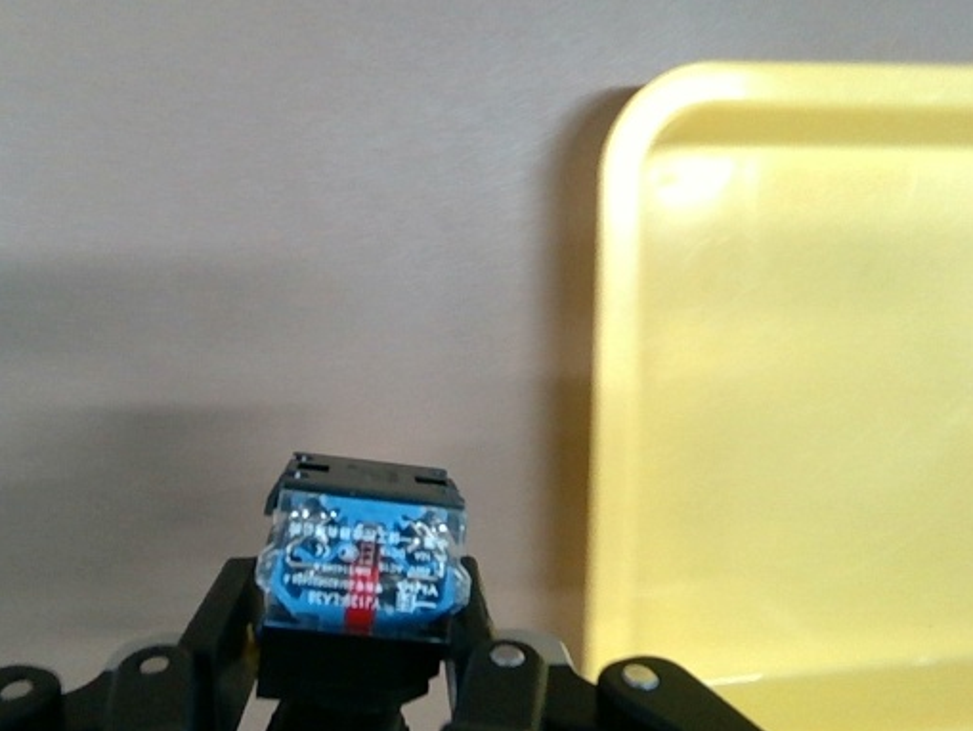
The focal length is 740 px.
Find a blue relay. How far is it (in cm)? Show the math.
Pixel: (362, 555)
Endpoints: (270, 537), (460, 557)
Span in the image = √((460 - 270)² + (557 - 537)²) = 191 px
Real span ≈ 3.4 cm
Depth = focal length × real span / span in the image = 740 × 3.4 / 191 = 13.2 cm
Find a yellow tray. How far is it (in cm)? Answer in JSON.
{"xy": [800, 498], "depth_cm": 29.5}
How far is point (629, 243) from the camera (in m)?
0.246
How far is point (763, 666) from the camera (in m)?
0.304
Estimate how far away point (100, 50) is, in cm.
24.0
